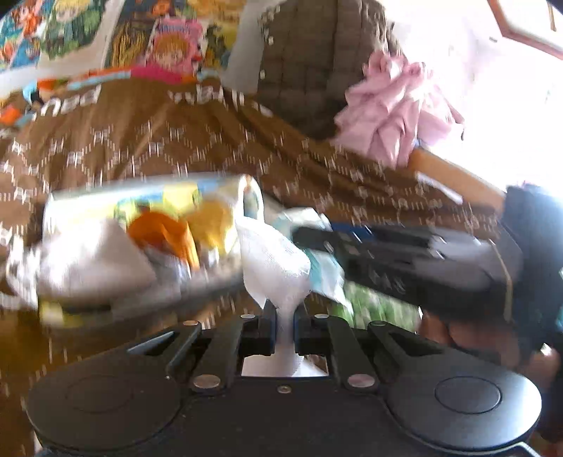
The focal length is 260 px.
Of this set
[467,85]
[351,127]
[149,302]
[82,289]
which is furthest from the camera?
[467,85]

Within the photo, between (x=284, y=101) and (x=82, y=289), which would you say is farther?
(x=284, y=101)

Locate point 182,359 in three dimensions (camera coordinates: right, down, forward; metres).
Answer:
(-0.032, 0.036, 0.072)

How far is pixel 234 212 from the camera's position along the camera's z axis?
0.262 meters

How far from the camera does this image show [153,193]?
1.287ft

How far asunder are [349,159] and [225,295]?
43.8cm

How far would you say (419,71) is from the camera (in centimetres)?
57.2

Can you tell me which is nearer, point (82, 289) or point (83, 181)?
point (82, 289)

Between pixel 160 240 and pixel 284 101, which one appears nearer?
pixel 160 240

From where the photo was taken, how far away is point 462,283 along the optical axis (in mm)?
106

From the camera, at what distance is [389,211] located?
1.545 ft

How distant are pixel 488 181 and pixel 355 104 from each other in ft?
1.309

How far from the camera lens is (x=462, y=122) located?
64.5cm

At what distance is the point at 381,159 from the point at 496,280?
1.668ft

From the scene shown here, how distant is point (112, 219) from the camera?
23.8cm

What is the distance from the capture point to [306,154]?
0.566m

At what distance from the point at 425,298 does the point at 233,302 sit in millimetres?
205

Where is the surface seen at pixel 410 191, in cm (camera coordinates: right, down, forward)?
(25.2, -10.1, 47.7)

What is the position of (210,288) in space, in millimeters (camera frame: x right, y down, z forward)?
(-72, 44, 245)

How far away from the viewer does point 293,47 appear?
69.5 cm

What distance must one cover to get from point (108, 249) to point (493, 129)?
117.29 inches

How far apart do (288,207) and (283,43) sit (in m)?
0.661

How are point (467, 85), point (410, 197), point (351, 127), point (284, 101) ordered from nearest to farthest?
point (410, 197) < point (351, 127) < point (284, 101) < point (467, 85)
